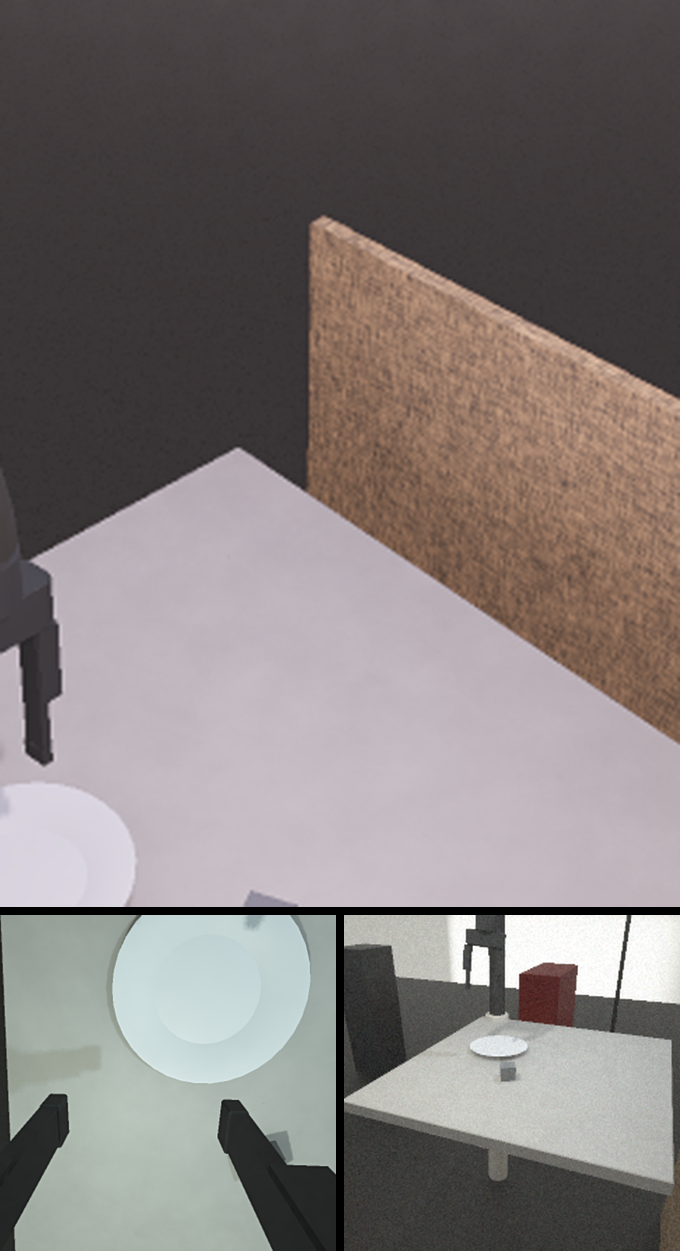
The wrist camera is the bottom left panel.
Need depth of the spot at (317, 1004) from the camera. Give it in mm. 300
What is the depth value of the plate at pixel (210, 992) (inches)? 11.6
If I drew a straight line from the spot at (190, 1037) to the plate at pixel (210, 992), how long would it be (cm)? 4.7
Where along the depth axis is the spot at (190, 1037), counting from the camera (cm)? 31.2
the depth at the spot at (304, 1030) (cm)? 30.9
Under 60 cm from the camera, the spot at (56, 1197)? Yep
